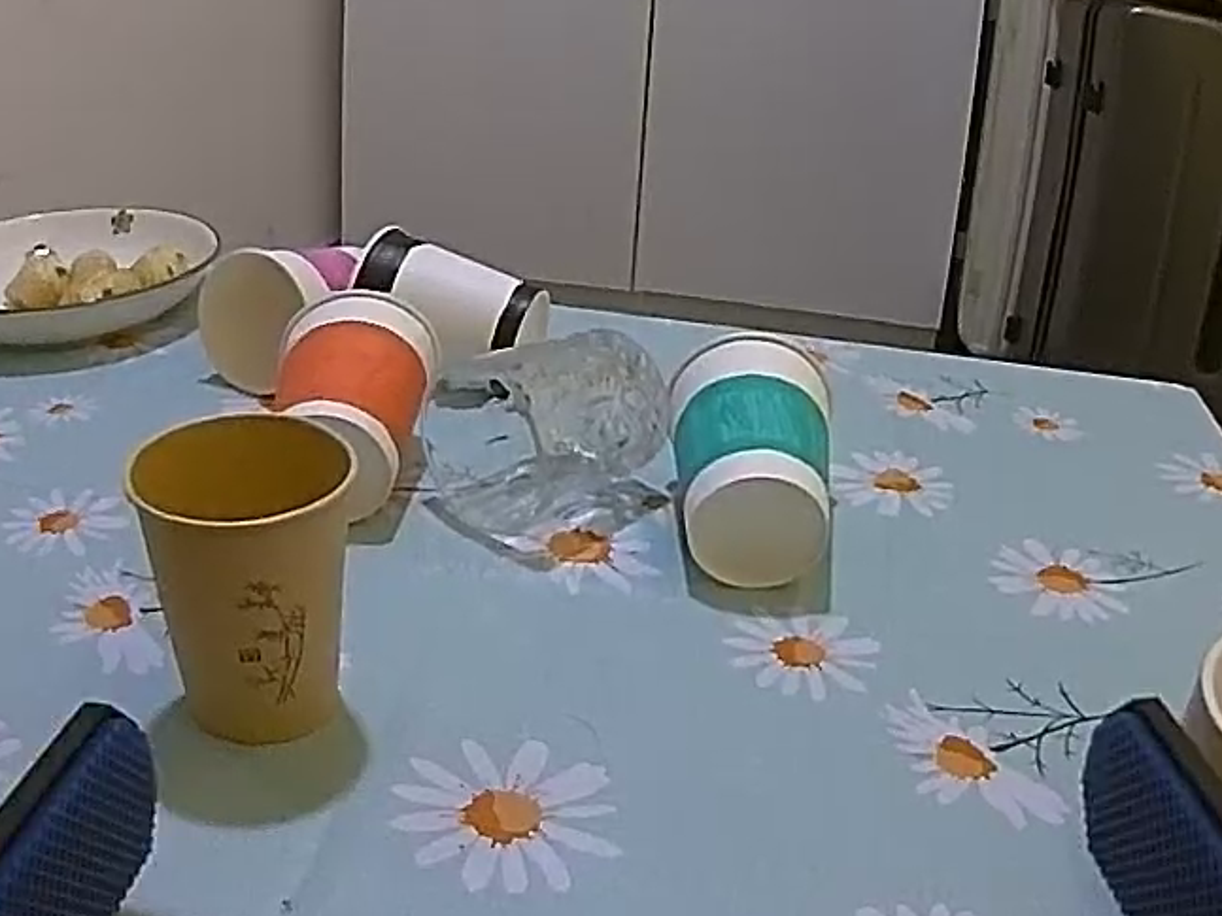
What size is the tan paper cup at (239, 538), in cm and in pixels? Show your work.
Physical size ≈ 10.5 cm
Opposite edges: (239, 414), (239, 743)
Apparent size = 743 − 414 = 329 px
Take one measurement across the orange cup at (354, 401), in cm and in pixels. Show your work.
Physical size ≈ 6.2 cm
Opposite edges: (279, 374), (414, 423)
Apparent size = √((414 − 279)² + (423 − 374)²) = 144 px
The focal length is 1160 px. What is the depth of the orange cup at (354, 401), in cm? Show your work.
Depth = focal length × physical size / apparent size = 1160 × 6.2 / 144 = 49.9 cm
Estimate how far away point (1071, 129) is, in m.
1.325
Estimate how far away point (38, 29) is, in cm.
109.5
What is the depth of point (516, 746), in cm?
35.8
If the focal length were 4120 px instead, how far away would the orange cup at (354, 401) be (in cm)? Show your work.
Depth = focal length × physical size / apparent size = 4120 × 6.2 / 144 = 177.4 cm
